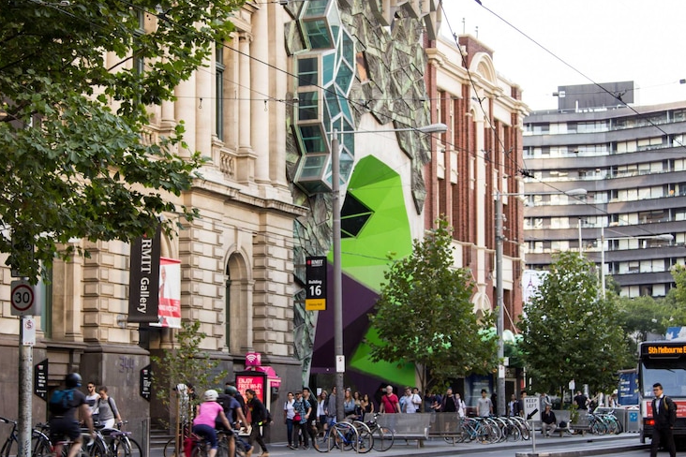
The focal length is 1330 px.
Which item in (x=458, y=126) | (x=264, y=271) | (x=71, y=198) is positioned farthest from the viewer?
(x=458, y=126)

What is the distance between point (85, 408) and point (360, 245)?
106 feet

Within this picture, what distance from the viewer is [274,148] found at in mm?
43056

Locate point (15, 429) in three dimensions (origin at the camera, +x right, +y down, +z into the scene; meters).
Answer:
(-6.11, 3.75, 24.73)

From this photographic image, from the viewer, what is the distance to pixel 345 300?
50210 mm

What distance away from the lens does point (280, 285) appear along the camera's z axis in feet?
140

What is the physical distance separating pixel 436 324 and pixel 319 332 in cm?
511

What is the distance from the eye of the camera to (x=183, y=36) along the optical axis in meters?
20.6

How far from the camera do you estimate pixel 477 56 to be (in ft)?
216

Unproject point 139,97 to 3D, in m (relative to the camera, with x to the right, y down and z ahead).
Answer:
(-3.20, -2.05, 20.87)

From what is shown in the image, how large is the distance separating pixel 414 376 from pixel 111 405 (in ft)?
92.3

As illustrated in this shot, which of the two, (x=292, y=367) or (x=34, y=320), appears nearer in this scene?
(x=34, y=320)

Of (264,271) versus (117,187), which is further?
(264,271)

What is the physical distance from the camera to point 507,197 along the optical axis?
72.4 metres

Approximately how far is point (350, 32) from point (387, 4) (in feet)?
11.5

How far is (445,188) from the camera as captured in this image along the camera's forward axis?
62.3 meters

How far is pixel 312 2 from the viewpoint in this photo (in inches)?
1781

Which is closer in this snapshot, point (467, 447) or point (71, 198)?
point (71, 198)

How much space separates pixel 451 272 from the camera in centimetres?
4534

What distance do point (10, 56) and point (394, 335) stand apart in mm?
27060

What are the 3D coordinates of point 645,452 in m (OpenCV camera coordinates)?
(7.59, 5.63, 33.42)

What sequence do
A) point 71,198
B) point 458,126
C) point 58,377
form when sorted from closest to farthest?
point 71,198, point 58,377, point 458,126

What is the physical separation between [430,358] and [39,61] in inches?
1049
